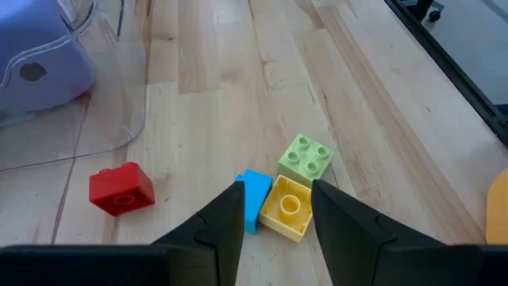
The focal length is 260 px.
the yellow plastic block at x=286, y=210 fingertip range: 70 mm
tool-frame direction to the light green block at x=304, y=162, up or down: down
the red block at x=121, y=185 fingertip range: 116 mm
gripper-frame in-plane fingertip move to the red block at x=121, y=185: 99 mm to the left / 27 mm down
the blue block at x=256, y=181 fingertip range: 60 mm
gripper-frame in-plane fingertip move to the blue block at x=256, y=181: 10 mm to the left / 24 mm down
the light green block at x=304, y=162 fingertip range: 84 mm
